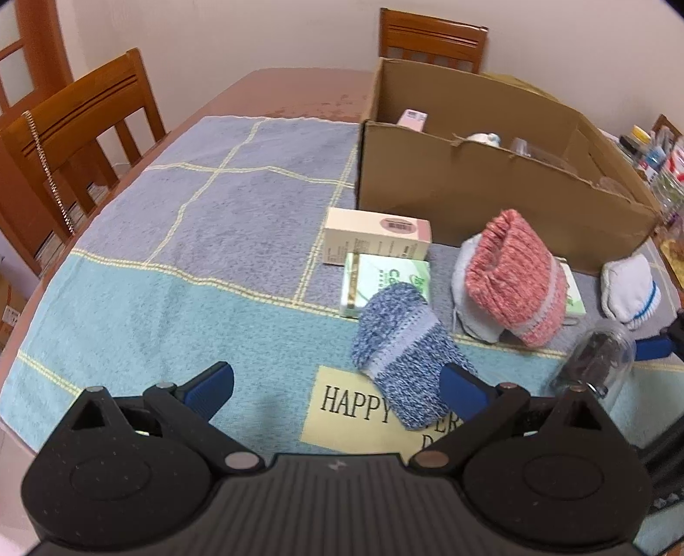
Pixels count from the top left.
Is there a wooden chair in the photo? Yes, there is a wooden chair in view.
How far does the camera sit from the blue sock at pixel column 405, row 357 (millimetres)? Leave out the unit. 172
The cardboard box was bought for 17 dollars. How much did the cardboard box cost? 17 dollars
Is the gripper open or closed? It is open.
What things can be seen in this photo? In view are a table with a cloth, a cardboard box, smaller boxes, rolled-up fuzzy bundles, a yellow card, bottles, wooden chairs and a black gripper with blue pads.
